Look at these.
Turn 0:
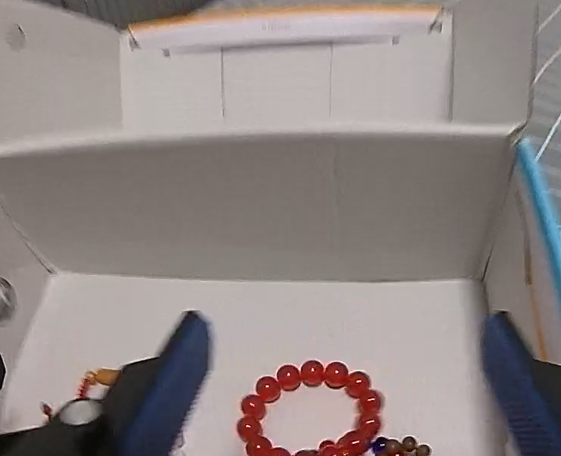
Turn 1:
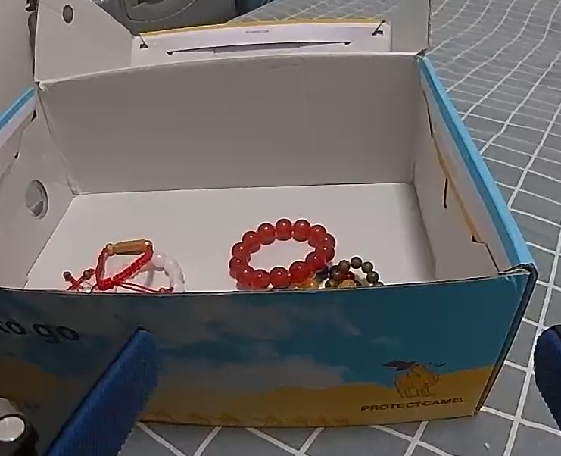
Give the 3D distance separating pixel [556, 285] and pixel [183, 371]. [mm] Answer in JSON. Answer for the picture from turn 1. {"estimate_mm": 253}
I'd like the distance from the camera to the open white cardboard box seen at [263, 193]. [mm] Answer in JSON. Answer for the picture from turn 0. {"estimate_mm": 254}
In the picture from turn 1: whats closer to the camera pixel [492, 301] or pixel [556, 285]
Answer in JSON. {"estimate": "pixel [492, 301]"}
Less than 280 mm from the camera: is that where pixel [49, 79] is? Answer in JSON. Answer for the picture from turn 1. {"estimate": false}
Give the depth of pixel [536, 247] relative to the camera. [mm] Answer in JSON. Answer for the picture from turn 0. {"estimate_mm": 176}
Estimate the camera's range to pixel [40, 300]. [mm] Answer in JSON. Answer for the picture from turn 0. {"estimate_mm": 331}
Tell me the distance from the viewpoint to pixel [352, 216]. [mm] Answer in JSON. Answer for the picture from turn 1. {"estimate_mm": 372}
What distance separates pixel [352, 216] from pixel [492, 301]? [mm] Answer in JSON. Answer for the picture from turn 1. {"estimate_mm": 211}
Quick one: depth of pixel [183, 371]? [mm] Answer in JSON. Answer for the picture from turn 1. {"estimate_mm": 207}
